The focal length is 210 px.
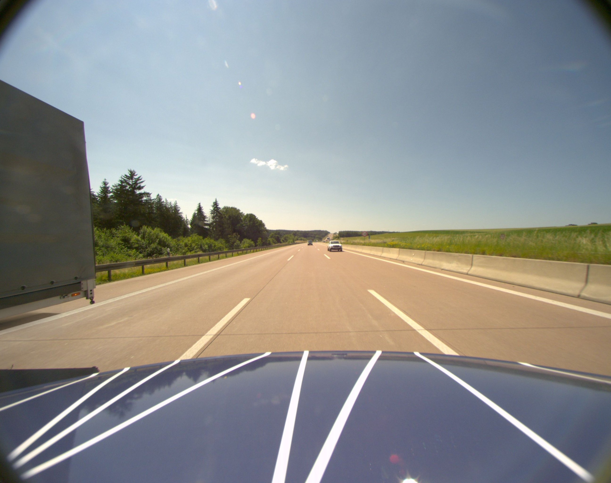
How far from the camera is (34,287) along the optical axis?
2400 mm

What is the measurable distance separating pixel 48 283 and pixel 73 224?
79cm

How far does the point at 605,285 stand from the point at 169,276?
1551cm

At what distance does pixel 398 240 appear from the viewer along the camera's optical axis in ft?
65.3

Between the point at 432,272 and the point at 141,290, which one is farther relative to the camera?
the point at 432,272

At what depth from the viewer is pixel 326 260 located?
688 inches

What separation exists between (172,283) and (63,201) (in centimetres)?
752

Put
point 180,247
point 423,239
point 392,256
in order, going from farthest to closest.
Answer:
point 180,247, point 392,256, point 423,239

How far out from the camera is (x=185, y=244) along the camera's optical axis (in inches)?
2330

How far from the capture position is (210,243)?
6802 cm

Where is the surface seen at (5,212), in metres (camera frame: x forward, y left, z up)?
(2.19, 3.08, 0.32)

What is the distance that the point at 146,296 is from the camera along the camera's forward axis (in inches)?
276

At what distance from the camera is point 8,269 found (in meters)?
2.21

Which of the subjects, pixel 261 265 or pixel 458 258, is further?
pixel 261 265

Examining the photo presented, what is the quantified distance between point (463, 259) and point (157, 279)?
14.0 meters

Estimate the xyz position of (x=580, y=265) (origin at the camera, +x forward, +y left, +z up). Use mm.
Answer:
(5503, -7034, -549)

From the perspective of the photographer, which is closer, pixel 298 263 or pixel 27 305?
pixel 27 305

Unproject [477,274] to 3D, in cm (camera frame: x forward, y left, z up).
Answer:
(818, -653, -116)

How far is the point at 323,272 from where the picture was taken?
11006mm

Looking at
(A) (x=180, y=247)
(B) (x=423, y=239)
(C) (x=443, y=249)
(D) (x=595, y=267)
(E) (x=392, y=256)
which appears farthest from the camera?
(A) (x=180, y=247)

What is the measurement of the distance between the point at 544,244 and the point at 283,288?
29.1ft

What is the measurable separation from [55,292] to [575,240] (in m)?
11.0

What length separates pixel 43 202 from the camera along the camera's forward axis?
8.35 ft
